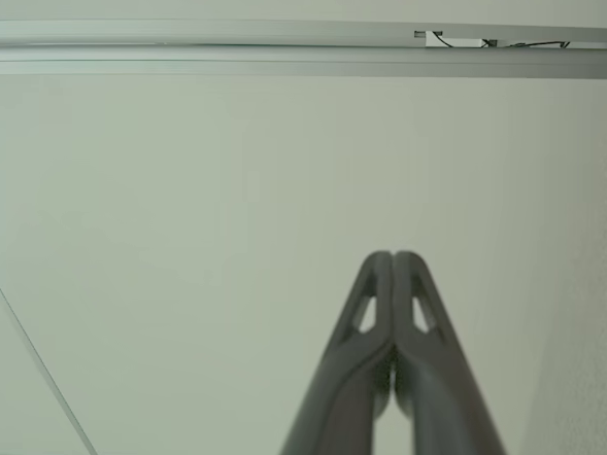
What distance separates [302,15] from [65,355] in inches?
33.69

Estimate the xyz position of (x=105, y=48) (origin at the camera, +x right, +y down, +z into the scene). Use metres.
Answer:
(-0.256, -0.236, 0.721)

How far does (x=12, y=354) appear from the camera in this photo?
1156 mm

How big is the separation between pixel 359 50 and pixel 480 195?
276 mm

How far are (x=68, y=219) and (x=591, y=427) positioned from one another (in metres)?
0.835

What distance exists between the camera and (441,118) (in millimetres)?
675

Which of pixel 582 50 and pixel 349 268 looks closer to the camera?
pixel 582 50

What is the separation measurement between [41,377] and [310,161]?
82.9 centimetres

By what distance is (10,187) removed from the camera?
2.892 ft

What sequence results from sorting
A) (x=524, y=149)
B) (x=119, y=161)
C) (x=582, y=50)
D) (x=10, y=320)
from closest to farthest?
(x=582, y=50) < (x=524, y=149) < (x=119, y=161) < (x=10, y=320)

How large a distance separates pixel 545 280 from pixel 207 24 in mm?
645

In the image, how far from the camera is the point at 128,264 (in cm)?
93.6

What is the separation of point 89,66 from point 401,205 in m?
0.471

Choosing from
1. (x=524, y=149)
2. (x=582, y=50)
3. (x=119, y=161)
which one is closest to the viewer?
(x=582, y=50)

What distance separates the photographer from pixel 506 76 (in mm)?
626

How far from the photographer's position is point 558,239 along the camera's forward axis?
75.1 cm

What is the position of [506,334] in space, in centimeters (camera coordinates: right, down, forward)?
(37.6, 20.0, 88.8)

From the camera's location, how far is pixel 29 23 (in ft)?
2.352

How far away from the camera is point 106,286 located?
0.978 m

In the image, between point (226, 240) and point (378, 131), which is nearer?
point (378, 131)

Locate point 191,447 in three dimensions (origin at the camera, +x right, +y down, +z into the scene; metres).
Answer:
(-0.265, 0.528, 1.258)

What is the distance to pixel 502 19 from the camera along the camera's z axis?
0.589 m

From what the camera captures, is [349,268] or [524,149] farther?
[349,268]
